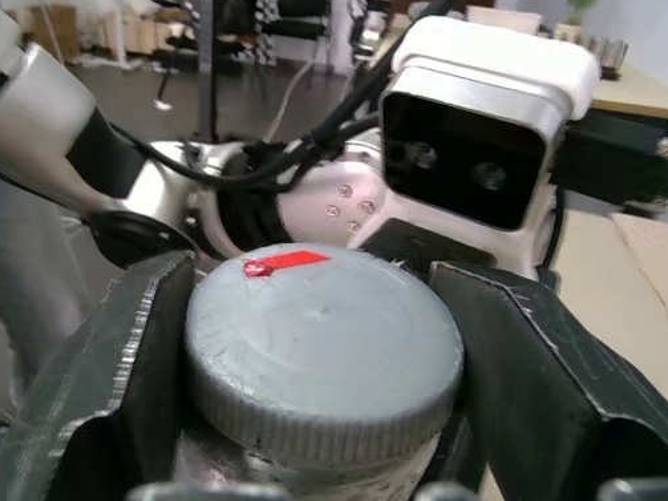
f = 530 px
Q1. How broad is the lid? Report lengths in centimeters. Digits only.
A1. 4.1

